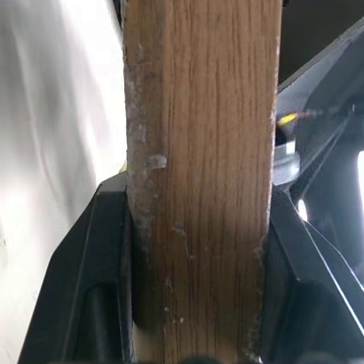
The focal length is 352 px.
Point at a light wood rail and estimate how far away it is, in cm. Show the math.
Pixel: (202, 154)
Edges: (128, 157), (271, 157)
Apparent span = 271 - 128 = 143 px
Actual span: about 2.6 cm
Depth = focal length * actual span / apparent span = 352 * 2.6 / 143 = 6.4 cm
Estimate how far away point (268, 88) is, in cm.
6.2
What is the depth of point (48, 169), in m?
0.22
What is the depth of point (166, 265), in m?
0.07
